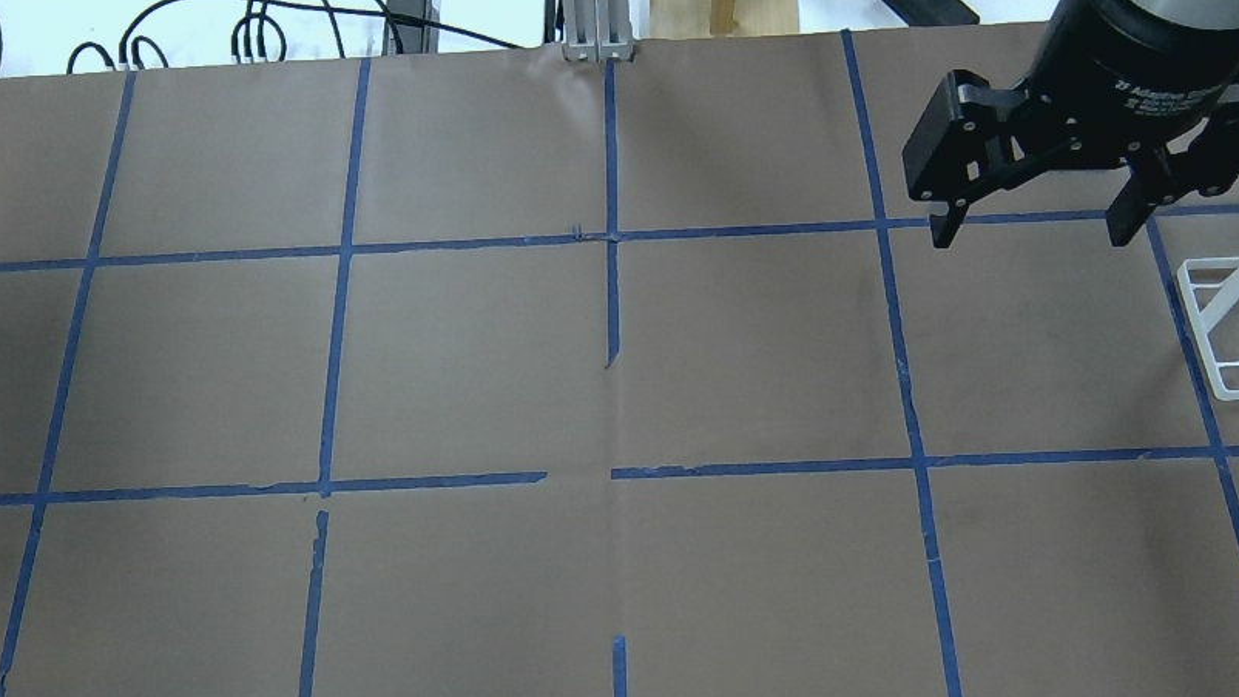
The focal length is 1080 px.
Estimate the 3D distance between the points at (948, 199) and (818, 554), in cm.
37.7
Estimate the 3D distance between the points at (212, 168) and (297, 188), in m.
0.09
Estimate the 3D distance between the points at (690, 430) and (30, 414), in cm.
57.5
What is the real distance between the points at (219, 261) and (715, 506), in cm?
51.2
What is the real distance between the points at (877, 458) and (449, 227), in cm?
44.0
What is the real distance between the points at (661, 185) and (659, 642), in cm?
43.7
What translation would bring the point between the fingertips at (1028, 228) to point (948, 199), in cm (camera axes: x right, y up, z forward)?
-5.6, 0.4, -4.2
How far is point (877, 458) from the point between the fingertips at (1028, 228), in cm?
33.2
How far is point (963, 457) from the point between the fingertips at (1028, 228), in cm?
33.5
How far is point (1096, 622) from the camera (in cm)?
81.0
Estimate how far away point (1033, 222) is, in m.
0.96
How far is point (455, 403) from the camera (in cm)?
91.7
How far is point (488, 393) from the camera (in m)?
0.92
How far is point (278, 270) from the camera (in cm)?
99.0
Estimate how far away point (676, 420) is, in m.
0.90
